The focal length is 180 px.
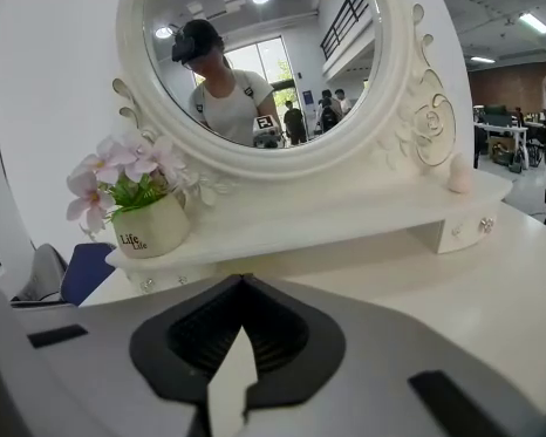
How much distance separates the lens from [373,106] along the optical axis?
238 mm

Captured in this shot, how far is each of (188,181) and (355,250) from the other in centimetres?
32.7

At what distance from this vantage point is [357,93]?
266mm

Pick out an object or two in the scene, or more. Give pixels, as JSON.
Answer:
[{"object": "mirror", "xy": [261, 32]}]

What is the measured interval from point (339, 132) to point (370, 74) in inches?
5.55

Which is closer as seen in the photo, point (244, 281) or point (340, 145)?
point (244, 281)

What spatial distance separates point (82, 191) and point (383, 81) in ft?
1.481

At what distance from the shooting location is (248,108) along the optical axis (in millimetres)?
266

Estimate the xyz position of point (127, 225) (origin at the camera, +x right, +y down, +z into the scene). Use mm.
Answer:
(-207, 17, 203)

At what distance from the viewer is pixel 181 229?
0.842ft

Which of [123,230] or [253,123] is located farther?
[253,123]

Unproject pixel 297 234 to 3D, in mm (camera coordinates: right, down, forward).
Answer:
(31, 21, 231)

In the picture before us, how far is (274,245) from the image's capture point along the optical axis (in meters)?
0.224

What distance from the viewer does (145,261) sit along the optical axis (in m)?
0.221

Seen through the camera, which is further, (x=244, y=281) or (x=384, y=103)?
(x=384, y=103)

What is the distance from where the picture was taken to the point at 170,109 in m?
0.230

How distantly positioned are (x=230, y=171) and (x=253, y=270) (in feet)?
0.584

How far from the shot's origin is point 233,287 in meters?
0.098
